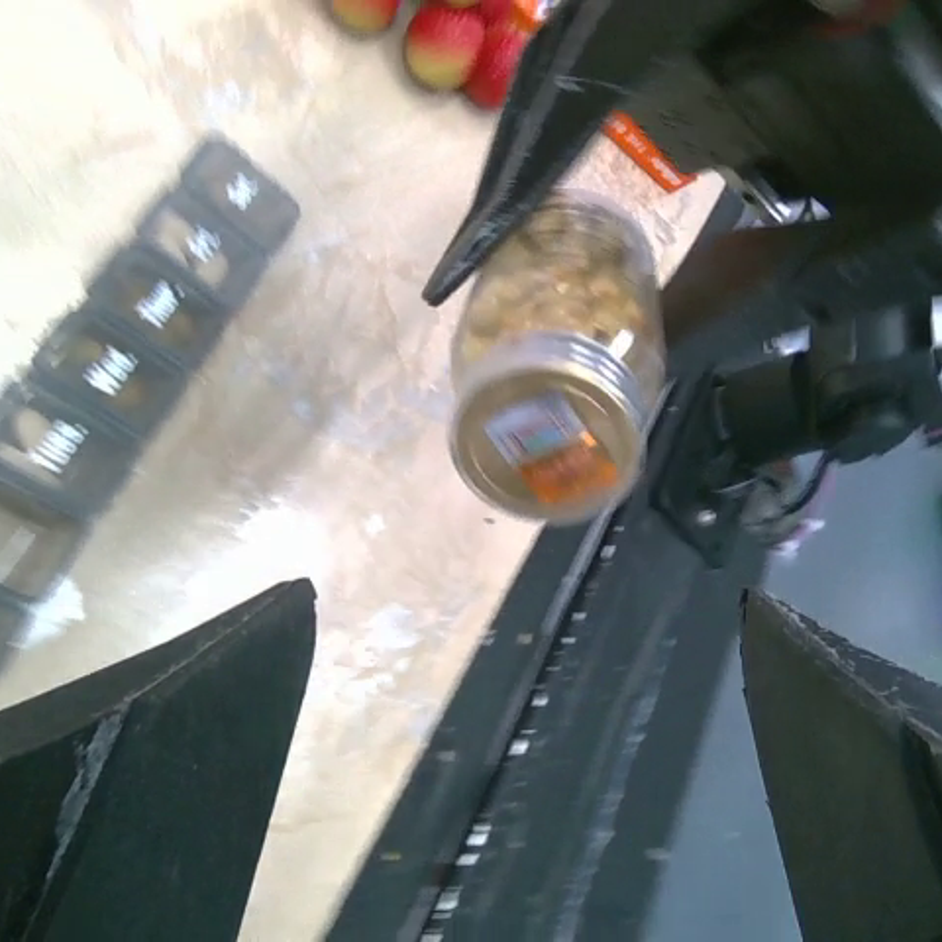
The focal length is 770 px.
Query: Does the containers located at <103, 373> appear on the right-hand side relative to the gripper? Answer in JSON.
Result: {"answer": false}
